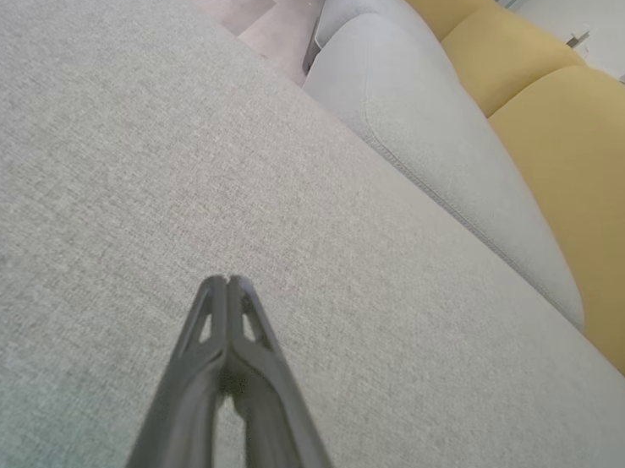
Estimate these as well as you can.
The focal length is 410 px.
| distance from camera to the point at (543, 198) | 45.6 inches. |
| distance from camera to the point at (487, 230) | 26.7 inches. |
| distance from camera to the point at (582, 34) | 85.6 inches. |
| distance from camera to the point at (243, 130) | 9.6 inches. |
| distance from camera to the point at (507, 313) | 13.6 inches. |
| distance from camera to the point at (5, 461) | 3.4 inches. |
